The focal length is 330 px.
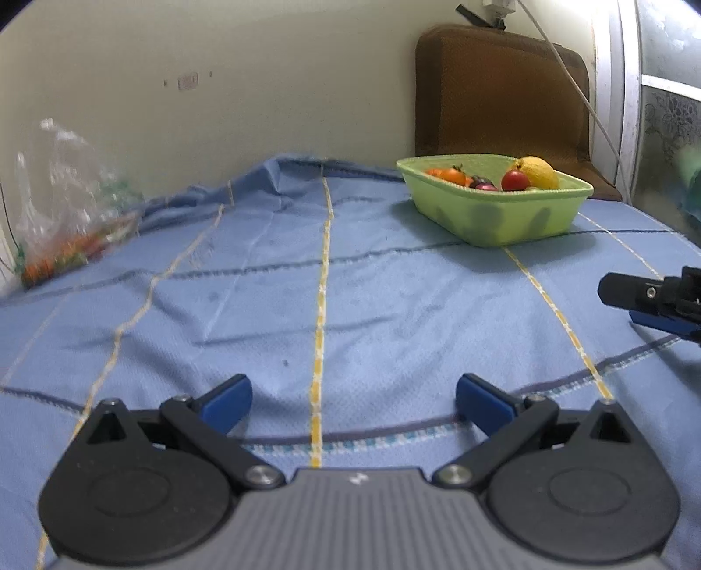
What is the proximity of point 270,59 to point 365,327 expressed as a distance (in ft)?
1.40

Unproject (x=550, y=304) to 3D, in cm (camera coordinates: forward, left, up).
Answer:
(19.0, -12.8, -0.3)

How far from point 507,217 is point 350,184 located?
24.3cm

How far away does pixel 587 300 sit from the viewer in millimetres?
190

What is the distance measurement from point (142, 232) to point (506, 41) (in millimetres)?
632

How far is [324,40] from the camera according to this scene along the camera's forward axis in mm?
360

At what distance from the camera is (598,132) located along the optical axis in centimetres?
45.8

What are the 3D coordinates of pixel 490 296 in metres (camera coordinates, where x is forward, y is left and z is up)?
(0.202, -0.087, 0.003)

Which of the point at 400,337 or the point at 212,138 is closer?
the point at 400,337

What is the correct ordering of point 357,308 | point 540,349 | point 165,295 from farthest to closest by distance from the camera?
point 165,295 > point 357,308 > point 540,349

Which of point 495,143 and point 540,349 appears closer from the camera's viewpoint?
point 540,349

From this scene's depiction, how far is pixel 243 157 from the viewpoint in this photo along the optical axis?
17.57 inches

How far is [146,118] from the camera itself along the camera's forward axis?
373 millimetres

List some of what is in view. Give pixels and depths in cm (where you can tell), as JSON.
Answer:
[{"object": "blue striped cloth", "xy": [307, 285], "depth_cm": 23.0}, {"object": "orange fruit", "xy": [451, 176]}, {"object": "red fruit", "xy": [514, 180], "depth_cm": 25.9}, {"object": "brown cushion", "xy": [504, 92], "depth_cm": 40.6}, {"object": "yellow lemon", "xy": [541, 172], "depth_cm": 26.8}, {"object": "clear plastic bag", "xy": [66, 206]}]

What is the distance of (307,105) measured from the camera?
1.366 ft

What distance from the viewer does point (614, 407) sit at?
68 mm

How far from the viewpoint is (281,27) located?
13.26 inches

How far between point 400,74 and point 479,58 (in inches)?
5.00
